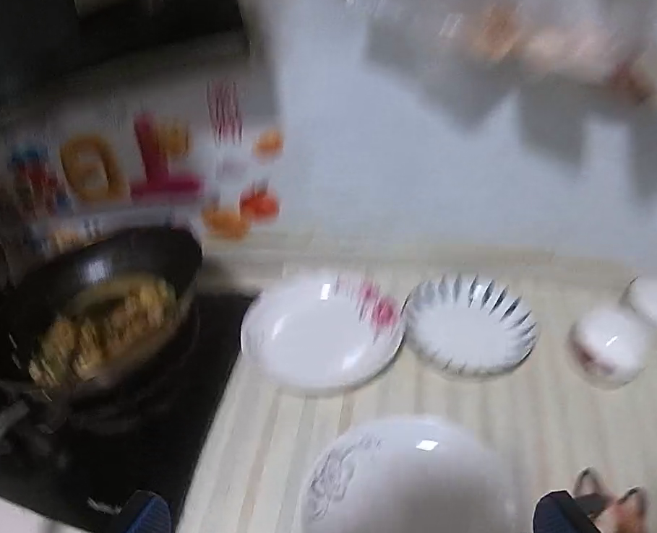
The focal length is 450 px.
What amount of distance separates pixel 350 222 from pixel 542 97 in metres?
0.324

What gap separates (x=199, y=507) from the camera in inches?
15.37

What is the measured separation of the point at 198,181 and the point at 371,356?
1.189ft

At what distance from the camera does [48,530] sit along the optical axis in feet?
1.190

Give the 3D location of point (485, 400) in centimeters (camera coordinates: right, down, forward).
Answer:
(18.2, 15.0, 47.2)

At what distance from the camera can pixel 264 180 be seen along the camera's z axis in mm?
630

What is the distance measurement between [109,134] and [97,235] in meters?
0.161

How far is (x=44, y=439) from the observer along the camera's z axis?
45.5cm

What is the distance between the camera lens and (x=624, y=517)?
0.332m

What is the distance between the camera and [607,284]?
605 millimetres

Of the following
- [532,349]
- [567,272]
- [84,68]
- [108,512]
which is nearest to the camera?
[108,512]

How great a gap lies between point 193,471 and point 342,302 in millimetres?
310

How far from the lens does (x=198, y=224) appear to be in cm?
69.2

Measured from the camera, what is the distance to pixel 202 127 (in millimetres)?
586

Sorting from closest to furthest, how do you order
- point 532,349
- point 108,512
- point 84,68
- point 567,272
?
1. point 108,512
2. point 84,68
3. point 532,349
4. point 567,272

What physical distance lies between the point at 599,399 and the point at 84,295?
2.284 ft

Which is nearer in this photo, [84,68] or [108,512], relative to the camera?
[108,512]

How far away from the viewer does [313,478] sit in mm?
410

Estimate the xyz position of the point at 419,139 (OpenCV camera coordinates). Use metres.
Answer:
(0.114, -0.169, 0.554)

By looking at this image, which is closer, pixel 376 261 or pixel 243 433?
pixel 243 433

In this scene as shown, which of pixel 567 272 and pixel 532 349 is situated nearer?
pixel 532 349

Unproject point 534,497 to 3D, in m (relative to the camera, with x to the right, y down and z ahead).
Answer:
(0.211, 0.226, 0.369)

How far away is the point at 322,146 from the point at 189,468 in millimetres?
431
